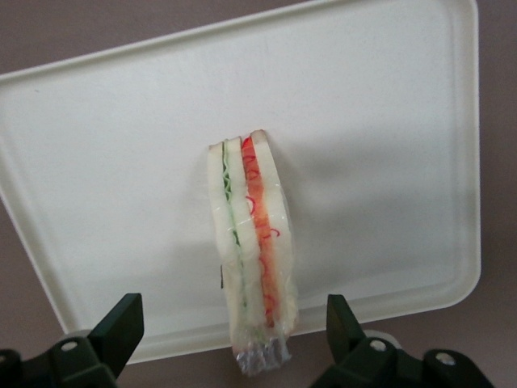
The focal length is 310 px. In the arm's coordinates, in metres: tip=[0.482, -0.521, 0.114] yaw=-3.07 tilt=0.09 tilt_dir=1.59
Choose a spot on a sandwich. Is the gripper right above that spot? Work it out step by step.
Sandwich: pixel (251, 243)
Going straight down, the gripper lands at: (240, 274)
Error right in the picture ≈ 0.007 m
Error up in the picture ≈ 0.015 m
Picture right, in the arm's axes = (cos(yaw), sin(yaw)) = (cos(-3.07), sin(-3.07)) = (-0.997, -0.072)
Picture up, in the arm's axes = (-sin(yaw), cos(yaw)) = (0.072, -0.997)
Move = error right * picture right + error up * picture up = 0.007 * (-0.997, -0.072) + 0.015 * (0.072, -0.997) = (-0.006, -0.015) m
Goal = tip + move = (0.482, -0.521) + (-0.006, -0.015) = (0.476, -0.536) m
Length of the move = sqrt((-0.006)^2 + (-0.015)^2) = 0.016 m
Lined up (within 0.02 m)? 0.016 < 0.02, so yes
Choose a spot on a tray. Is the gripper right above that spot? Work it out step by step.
Tray: pixel (388, 121)
Going straight down, the gripper lands at: (240, 274)
Error right in the picture ≈ 0.113 m
Error up in the picture ≈ 0.086 m
Picture right, in the arm's axes = (cos(yaw), sin(yaw)) = (cos(-3.07), sin(-3.07)) = (-0.997, -0.072)
Picture up, in the arm's axes = (-sin(yaw), cos(yaw)) = (0.072, -0.997)
Move = error right * picture right + error up * picture up = 0.113 * (-0.997, -0.072) + 0.086 * (0.072, -0.997) = (-0.106, -0.094) m
Goal = tip + move = (0.482, -0.521) + (-0.106, -0.094) = (0.376, -0.615) m
Length of the move = sqrt((-0.106)^2 + (-0.094)^2) = 0.142 m
Lined up (within 0.02 m)? 0.142 >= 0.02, so no
